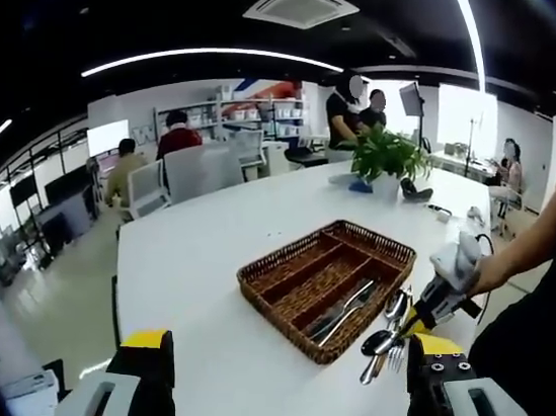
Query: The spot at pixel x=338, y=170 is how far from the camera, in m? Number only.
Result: 1.39
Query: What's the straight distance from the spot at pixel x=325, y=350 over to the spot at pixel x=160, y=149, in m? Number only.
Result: 2.33
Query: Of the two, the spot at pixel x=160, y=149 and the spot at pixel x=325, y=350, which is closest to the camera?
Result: spot at pixel x=325, y=350
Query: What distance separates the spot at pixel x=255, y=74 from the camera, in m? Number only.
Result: 5.28
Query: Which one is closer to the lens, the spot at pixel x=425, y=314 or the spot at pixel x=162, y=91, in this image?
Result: spot at pixel x=425, y=314
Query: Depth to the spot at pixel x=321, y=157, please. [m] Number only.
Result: 2.19
